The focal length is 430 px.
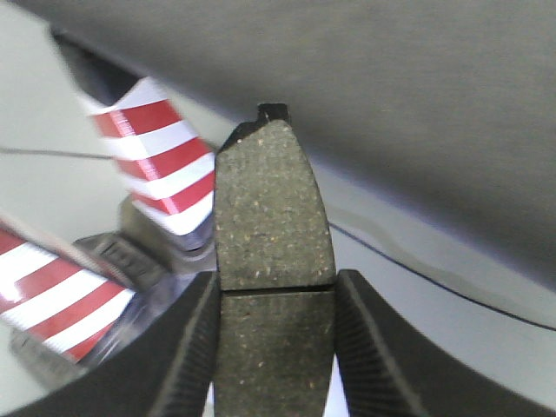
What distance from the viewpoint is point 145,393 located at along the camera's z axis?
0.208ft

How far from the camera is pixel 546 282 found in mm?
302

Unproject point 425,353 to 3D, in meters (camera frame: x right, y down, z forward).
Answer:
(0.027, 0.029, 0.078)

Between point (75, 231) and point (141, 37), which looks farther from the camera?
point (75, 231)

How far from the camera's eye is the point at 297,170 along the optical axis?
0.12 m

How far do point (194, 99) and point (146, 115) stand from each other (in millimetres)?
477

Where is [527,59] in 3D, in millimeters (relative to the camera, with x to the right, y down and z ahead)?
(202, -108, 350)

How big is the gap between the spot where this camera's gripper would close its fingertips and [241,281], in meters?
0.01

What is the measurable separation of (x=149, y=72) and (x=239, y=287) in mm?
388

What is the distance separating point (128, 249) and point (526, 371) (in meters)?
1.03

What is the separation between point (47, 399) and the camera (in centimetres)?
6.0

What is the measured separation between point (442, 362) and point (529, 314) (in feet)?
3.82

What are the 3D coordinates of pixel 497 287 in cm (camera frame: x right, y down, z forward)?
(55.0, 23.8, 108.4)

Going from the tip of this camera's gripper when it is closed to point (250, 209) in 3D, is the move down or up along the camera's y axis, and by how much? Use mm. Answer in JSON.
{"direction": "up", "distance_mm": 25}

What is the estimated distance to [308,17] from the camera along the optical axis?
1.365 feet

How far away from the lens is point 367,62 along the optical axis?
0.38 m

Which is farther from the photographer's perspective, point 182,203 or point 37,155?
point 37,155

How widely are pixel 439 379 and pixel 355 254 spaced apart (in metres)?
1.14

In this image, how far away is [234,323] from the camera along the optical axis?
0.12 meters

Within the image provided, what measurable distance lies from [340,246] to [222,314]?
3.602 feet

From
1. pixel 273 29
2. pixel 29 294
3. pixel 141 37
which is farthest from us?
pixel 29 294

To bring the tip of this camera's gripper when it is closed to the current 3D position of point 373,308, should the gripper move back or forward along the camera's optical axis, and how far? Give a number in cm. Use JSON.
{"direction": "back", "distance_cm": 2.6}

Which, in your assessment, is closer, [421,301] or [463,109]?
[463,109]

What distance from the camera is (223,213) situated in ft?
0.39

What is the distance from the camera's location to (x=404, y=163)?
1.094 feet

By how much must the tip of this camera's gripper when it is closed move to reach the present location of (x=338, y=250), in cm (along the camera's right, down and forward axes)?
(16.8, 12.9, 106.4)

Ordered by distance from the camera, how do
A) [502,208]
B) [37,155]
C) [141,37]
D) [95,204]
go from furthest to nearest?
[37,155] > [95,204] > [141,37] > [502,208]
